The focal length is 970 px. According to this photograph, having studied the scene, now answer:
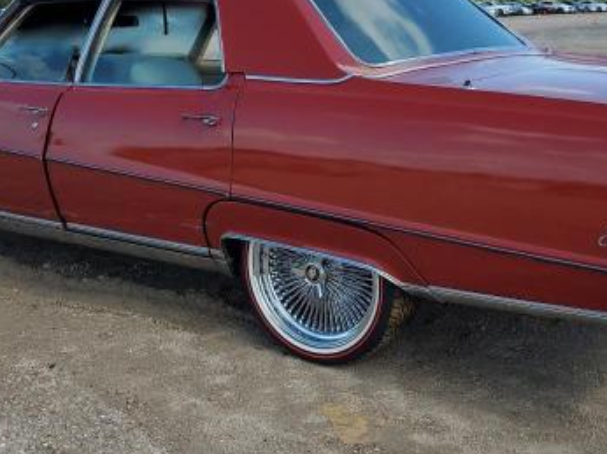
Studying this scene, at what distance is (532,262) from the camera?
3.02m

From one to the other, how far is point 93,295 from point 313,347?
1.37 m

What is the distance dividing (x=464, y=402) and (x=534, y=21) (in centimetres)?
5521

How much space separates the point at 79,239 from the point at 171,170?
2.57 ft

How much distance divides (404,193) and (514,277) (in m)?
0.46

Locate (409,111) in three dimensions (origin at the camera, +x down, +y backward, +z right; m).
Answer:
(-0.39, -3.21, 0.35)

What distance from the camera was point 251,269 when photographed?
3894mm

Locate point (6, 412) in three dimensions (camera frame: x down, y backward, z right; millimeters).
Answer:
(655, -3429, -1047)

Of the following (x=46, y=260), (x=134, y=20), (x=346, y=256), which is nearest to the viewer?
(x=346, y=256)

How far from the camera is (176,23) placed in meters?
4.15

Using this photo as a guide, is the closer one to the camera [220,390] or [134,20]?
[220,390]

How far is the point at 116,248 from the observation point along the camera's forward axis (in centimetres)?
431

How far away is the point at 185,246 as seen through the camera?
3986 millimetres

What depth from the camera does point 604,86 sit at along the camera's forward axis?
3.25 meters

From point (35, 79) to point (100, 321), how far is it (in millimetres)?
1201

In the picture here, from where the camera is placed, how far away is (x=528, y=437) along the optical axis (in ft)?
10.5

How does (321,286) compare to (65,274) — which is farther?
(65,274)

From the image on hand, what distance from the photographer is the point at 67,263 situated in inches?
204

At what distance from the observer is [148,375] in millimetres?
3726

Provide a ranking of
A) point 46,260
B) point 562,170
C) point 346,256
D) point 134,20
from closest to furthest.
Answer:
point 562,170
point 346,256
point 134,20
point 46,260

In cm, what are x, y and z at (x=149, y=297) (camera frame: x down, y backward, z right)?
(34, -464, -73)

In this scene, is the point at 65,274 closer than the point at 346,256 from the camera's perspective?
No

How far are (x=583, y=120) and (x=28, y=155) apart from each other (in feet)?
8.57
